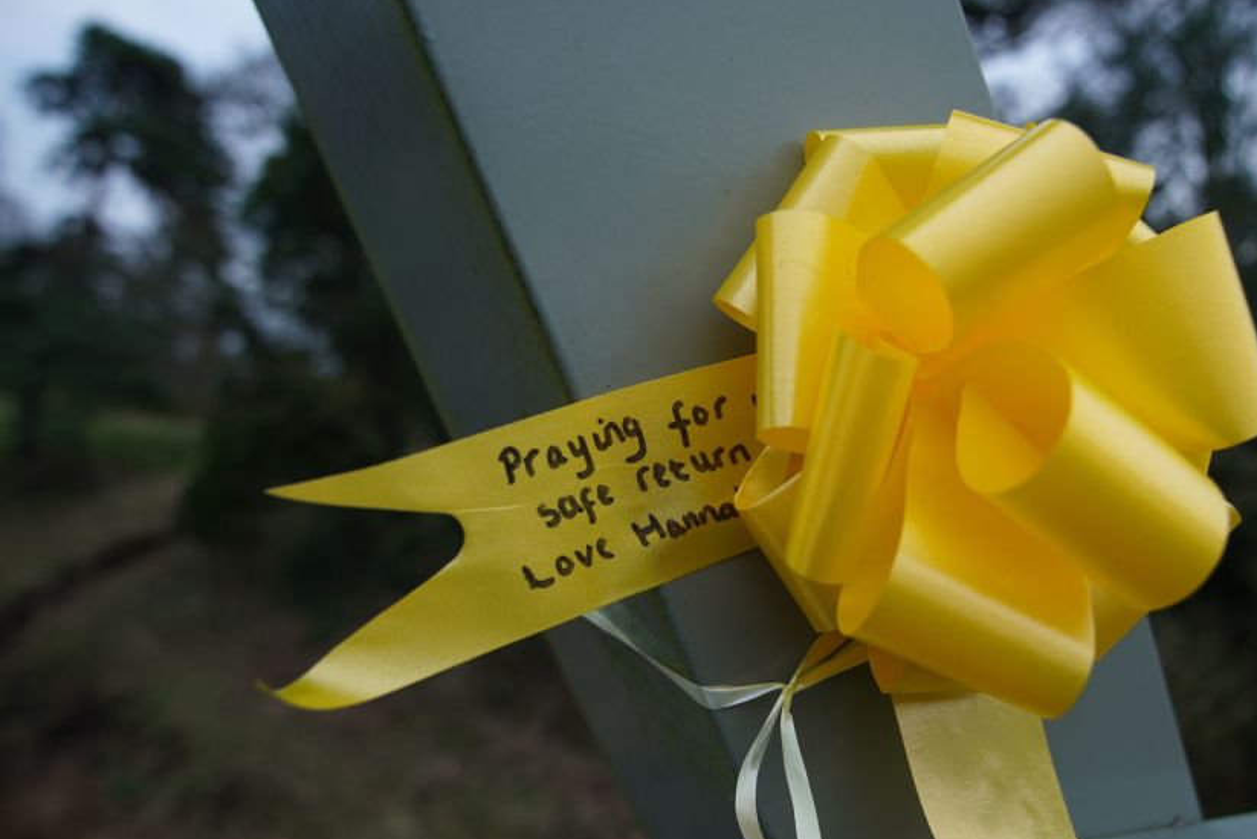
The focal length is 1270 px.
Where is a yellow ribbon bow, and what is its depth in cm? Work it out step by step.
Pixel: (990, 402)
Opposite edges: (953, 118), (1040, 714)
Size in the image = √((1040 − 953)² + (714 − 118)²) = 602 px
True size ≈ 15.1 cm
Distance = focal length × true size ÷ size in the image = 1270 × 15.1 ÷ 602 = 31.9 cm
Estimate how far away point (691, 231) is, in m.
0.348
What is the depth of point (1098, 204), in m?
0.308
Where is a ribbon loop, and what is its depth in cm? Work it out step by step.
Pixel: (1086, 476)
Opposite edges: (967, 372), (1205, 576)
Size in the image = √((1205 − 967)² + (576 − 372)²) = 313 px
True size ≈ 7.5 cm
Distance = focal length × true size ÷ size in the image = 1270 × 7.5 ÷ 313 = 30.4 cm
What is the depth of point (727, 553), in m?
0.347
